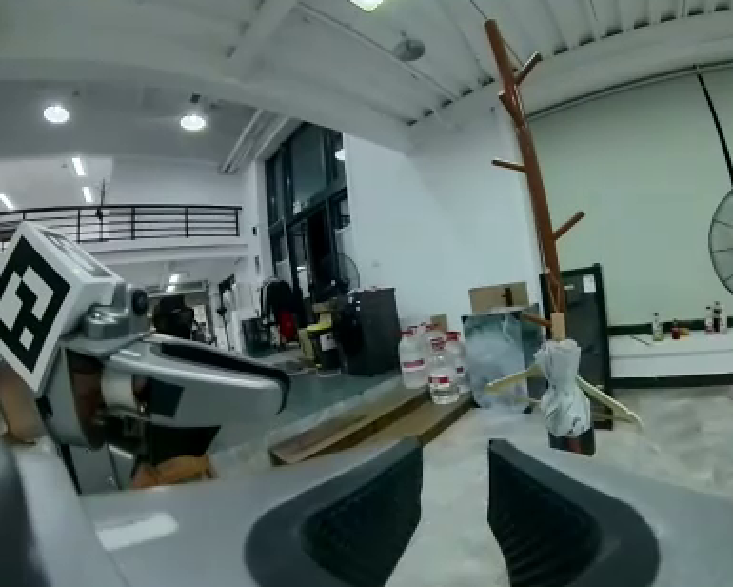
Prompt: What's the range from the camera to the point at (473, 208)? In meters, please. A rough figure will do. Reply in plain English.
Response: Approximately 2.5 metres.

Prompt: Give me the depth of the umbrella. In meters, please. A rough figure will do. Reply in plain English.
Response: Depth: 0.5 metres.

Prompt: Determine whether the point at (191, 216) is located at a distance greater than 10 metres from the camera. Yes or no?
Response: no

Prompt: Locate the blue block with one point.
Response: I'd need a view that shows the blue block, and this one doesn't.

